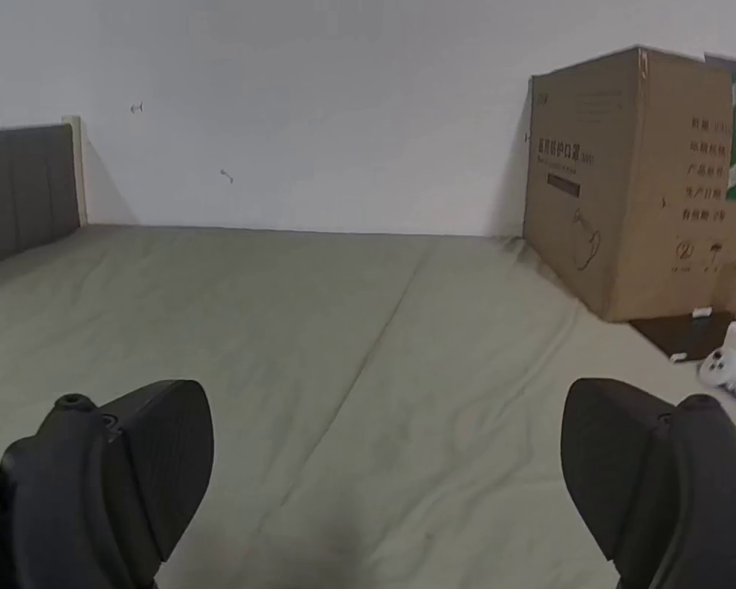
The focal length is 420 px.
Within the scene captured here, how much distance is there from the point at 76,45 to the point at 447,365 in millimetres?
1579

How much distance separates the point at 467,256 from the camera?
106.1cm

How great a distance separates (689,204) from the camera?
60.4 centimetres

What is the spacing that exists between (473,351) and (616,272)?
0.306 meters

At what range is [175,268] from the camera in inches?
37.06

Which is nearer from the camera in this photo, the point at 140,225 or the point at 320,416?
the point at 320,416

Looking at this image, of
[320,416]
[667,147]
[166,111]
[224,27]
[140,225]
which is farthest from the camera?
[140,225]

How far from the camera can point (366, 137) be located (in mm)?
1183

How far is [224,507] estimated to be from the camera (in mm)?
361

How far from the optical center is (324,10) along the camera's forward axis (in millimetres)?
1036

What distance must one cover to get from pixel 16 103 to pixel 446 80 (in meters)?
1.649

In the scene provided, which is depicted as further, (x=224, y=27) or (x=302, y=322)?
(x=224, y=27)

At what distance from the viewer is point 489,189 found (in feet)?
4.016

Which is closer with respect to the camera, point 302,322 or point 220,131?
point 302,322

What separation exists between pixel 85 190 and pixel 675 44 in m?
2.145

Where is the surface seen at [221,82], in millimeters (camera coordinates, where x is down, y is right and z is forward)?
(-635, -464, 1137)

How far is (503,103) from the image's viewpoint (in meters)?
1.118

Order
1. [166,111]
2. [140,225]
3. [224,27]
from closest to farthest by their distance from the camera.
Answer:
1. [224,27]
2. [166,111]
3. [140,225]

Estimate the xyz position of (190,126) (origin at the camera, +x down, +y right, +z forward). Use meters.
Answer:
(-0.511, -0.576, 1.195)

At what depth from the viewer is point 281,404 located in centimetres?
51.4

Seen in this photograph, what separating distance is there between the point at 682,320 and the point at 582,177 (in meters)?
0.367

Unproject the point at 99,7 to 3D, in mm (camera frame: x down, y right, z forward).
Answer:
(-935, -968, 1035)

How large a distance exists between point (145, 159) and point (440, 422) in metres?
1.266
